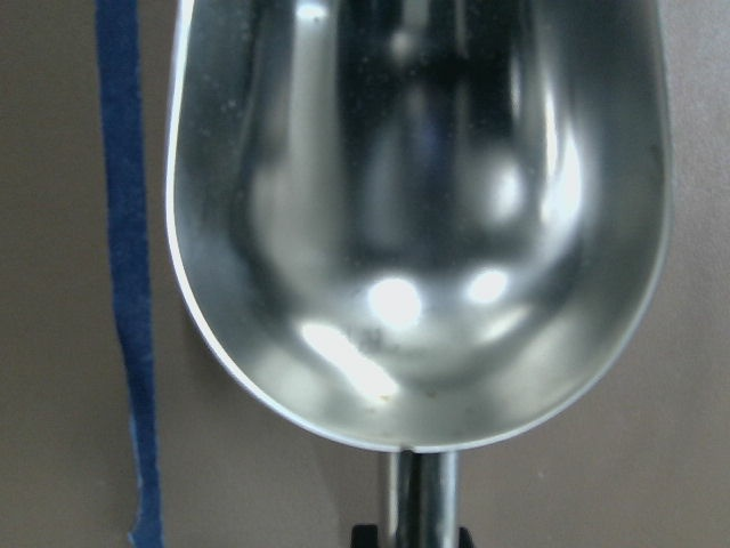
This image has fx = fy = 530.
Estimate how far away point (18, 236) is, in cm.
13.3
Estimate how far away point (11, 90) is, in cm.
12.6
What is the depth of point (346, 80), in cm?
12.8
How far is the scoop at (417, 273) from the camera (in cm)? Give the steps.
Physical span ≈ 12.1 cm
Edges: (177, 273), (657, 273)
Apparent span = 657 - 177 = 480 px
Depth = focal length × physical span / apparent span = 530 × 12.1 / 480 = 13.4 cm
